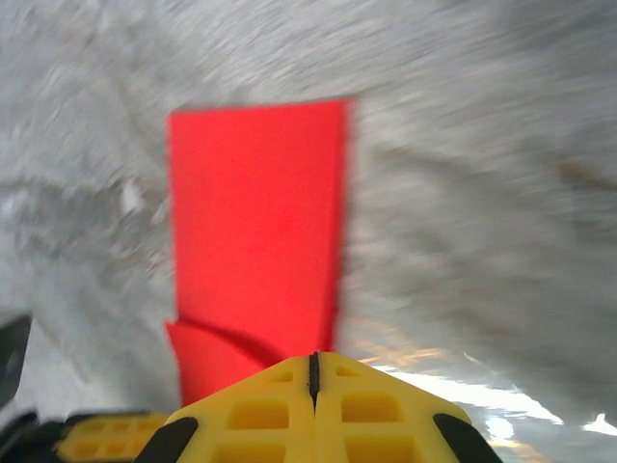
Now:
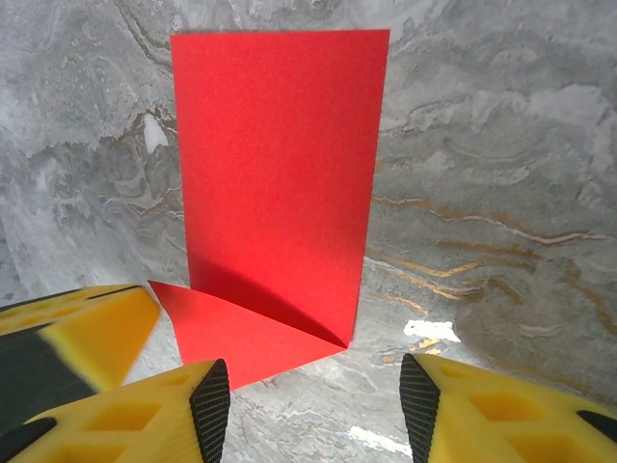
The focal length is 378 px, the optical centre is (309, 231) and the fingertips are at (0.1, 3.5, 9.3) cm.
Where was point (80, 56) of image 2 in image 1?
[71, 115]
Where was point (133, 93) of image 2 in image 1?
[115, 162]
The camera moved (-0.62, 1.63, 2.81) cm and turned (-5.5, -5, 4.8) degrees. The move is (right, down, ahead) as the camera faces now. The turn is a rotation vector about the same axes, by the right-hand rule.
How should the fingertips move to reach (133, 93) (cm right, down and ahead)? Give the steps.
In image 1: (115, 162)
Lens distortion: small
Corrected for the turn = (115, 162) rotated by (5.5, 5, -4.8) degrees = (145, 142)
Shift in y = 142 − 93 = 49 px
Pixels from centre = 142 − 231 = -89 px
Depth = (focal length × move down − pixels from centre × move ahead) / shift = (378 × 1.63 − (-89) × 2.81) / 49 = (616.14 − (-250.09)) / 49 = 866.23 / 49 = 17.7 cm
Right of the camera ≈ -8.3 cm
Down from the camera ≈ -6.6 cm
Offset = (right, down, depth) − fingertips = (-8.3, -6.6, 17.7) − (0.1, 3.5, 9.3) = (-8.4, -10.1, 8.4) cm
If I closed now, would that point be between the fingertips? no
